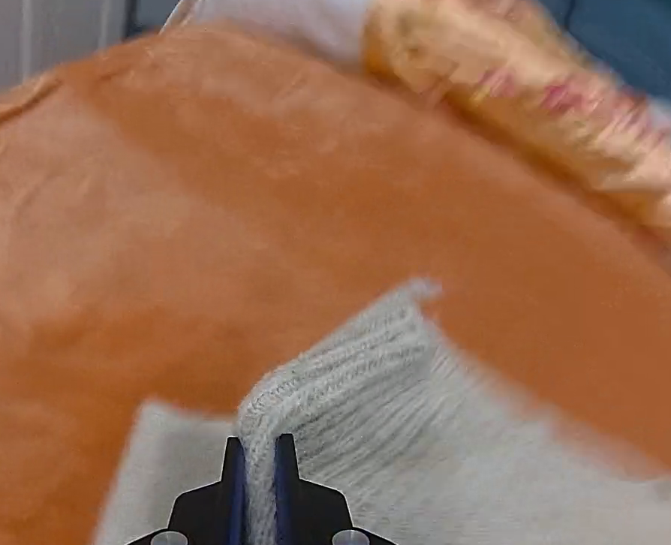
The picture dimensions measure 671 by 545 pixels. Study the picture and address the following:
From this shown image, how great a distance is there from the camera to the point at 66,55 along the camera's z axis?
1141mm

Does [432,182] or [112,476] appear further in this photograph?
[432,182]

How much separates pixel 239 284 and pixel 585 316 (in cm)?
31.2

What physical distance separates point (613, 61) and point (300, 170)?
1494 millimetres

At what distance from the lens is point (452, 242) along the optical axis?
15.09 inches

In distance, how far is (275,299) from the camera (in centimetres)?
25.4

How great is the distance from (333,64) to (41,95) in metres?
0.49

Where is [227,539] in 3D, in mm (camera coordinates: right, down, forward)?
(-18, 46, 70)

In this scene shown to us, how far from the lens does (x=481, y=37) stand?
0.65 m

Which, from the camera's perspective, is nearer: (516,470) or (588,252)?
(516,470)

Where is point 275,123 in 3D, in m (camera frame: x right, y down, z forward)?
(-0.055, -0.150, 0.444)

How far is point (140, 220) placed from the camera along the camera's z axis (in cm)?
26.5

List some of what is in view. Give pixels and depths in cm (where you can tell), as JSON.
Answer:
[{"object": "teal headboard", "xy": [618, 16]}, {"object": "orange bedspread", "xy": [36, 282], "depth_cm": 20.1}, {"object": "orange patterned pillow", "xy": [540, 87], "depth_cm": 64.4}, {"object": "cream knitted garment", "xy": [524, 508], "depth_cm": 18.9}]

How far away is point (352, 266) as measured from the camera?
303 millimetres

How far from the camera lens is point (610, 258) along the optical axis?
0.52 m

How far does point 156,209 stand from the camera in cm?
27.9

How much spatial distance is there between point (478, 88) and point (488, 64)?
0.05 metres

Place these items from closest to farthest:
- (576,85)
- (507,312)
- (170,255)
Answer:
1. (170,255)
2. (507,312)
3. (576,85)
